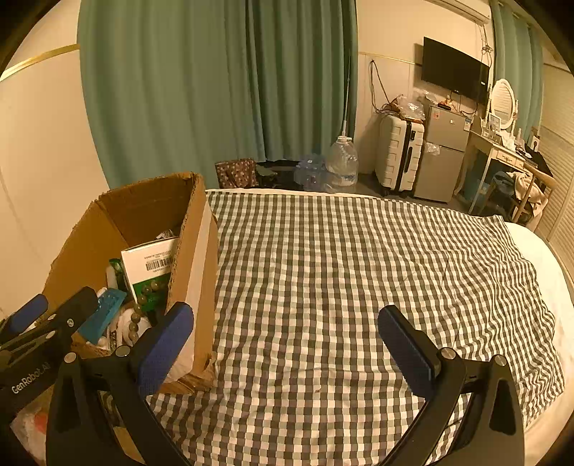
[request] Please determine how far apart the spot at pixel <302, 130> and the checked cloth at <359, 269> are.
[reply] The distance is about 1778 millimetres.
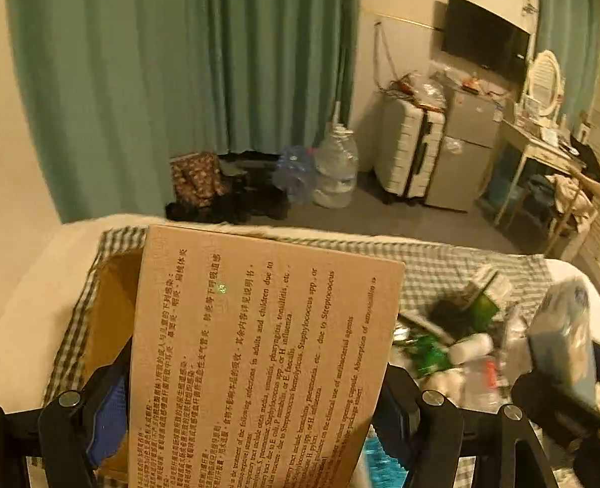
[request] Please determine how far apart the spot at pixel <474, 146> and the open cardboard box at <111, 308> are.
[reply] The distance is about 1908 millimetres.
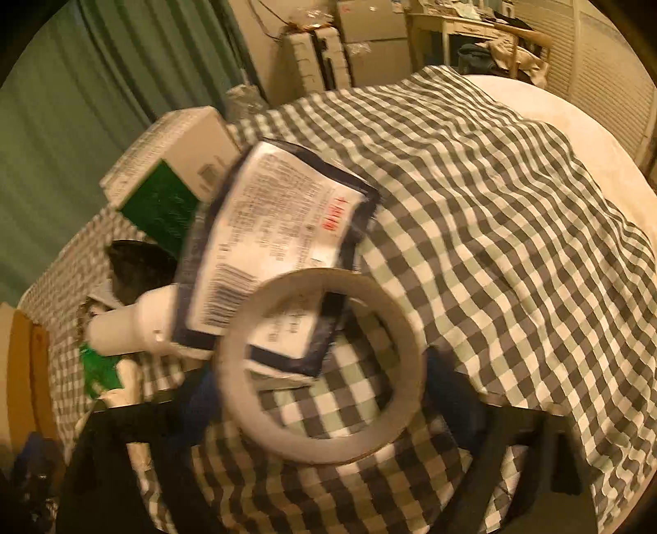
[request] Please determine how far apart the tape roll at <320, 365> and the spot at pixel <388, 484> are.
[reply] The distance is about 67 millimetres.
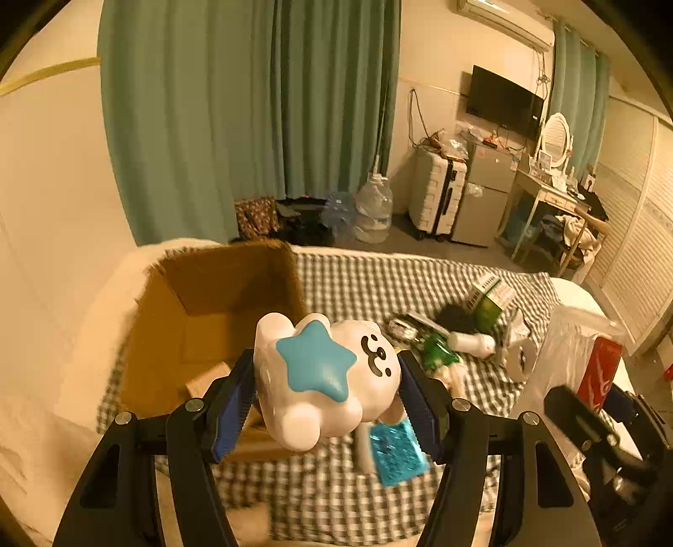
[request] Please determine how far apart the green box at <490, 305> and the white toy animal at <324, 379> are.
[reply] The distance is about 419 millimetres.
